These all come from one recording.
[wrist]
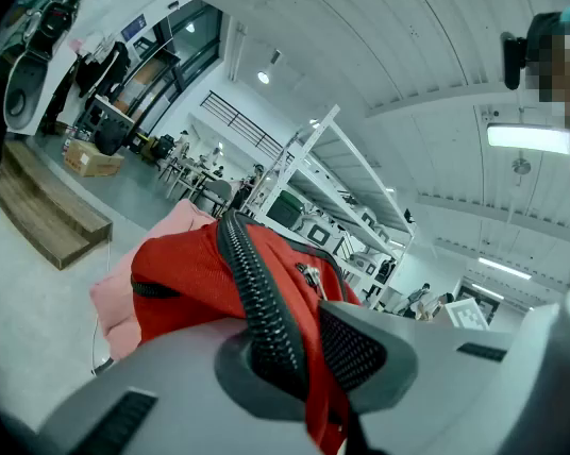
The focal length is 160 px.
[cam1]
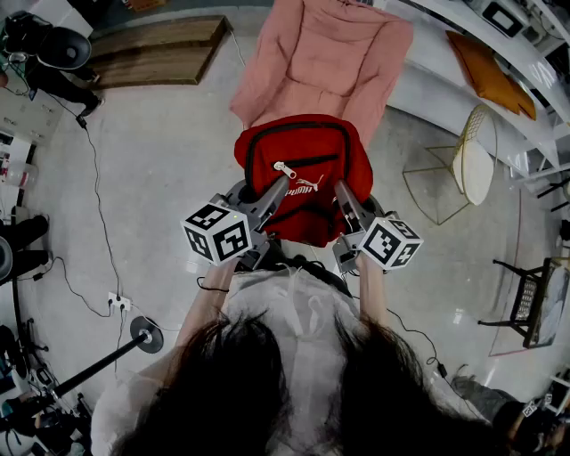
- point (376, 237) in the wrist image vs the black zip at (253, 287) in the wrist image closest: the black zip at (253, 287) in the wrist image
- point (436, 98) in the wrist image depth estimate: 0.80m
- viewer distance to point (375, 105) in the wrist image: 1.48m
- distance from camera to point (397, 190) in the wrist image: 2.60m
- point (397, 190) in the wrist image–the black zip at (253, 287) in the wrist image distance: 3.41m
